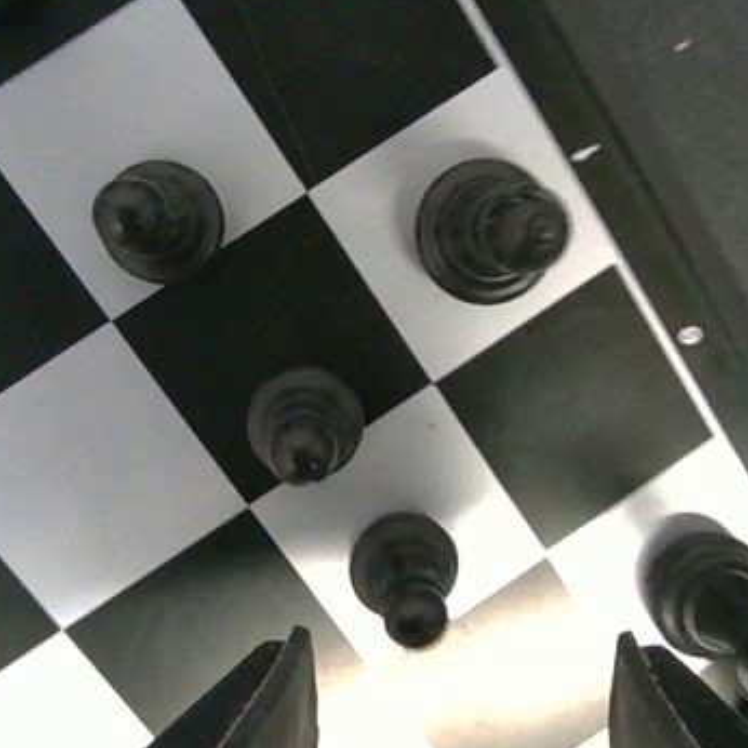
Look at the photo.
**How far is the black pawn seen at <403, 571> displaced sideways from the gripper fingers?**
0.009 meters left

**how far in front of the tool tip is the black pawn seen at <403, 571>, along the approach**
0.021 meters

